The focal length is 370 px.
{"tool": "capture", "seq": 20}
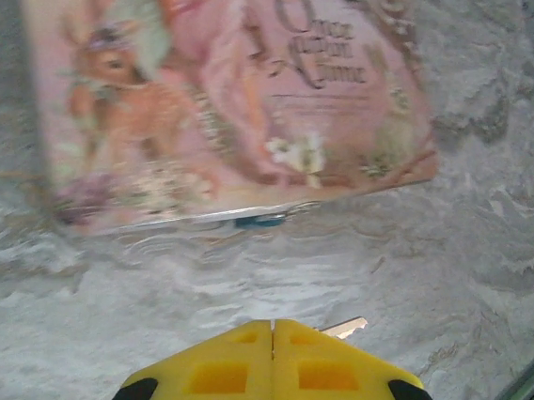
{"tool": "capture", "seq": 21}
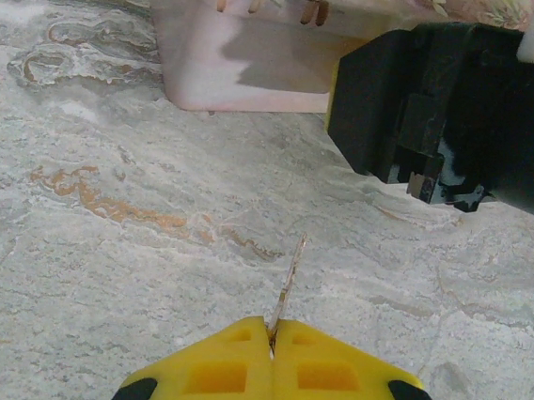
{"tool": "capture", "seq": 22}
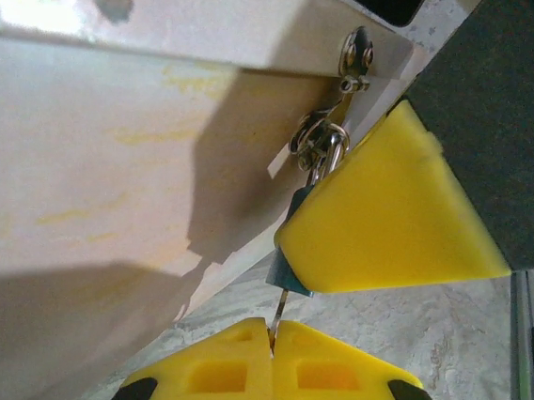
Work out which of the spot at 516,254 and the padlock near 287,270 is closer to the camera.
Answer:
The spot at 516,254.
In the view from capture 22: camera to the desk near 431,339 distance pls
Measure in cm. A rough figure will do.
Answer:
30 centimeters.
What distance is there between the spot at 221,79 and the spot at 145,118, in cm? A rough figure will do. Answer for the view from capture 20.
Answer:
4 centimeters.
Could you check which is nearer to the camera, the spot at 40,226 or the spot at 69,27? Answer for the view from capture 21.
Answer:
The spot at 40,226.
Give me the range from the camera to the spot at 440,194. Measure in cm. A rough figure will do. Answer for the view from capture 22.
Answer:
6 centimeters.
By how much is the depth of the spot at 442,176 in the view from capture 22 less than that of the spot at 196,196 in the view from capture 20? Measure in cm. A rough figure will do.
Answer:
10 centimeters.
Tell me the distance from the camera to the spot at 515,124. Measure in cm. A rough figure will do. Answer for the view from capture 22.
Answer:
6 centimeters.
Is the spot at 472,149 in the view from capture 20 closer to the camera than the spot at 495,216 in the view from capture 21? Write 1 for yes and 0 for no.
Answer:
0
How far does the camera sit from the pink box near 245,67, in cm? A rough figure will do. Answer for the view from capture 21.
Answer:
18 centimeters.
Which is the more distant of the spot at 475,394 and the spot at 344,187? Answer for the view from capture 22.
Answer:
The spot at 475,394.
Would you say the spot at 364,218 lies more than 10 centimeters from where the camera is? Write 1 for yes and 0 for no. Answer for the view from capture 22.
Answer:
0
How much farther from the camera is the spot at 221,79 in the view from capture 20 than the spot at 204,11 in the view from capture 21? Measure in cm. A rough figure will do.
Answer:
3 centimeters.
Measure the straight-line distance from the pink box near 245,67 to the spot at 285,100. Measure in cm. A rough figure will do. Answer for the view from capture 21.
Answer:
4 centimeters.
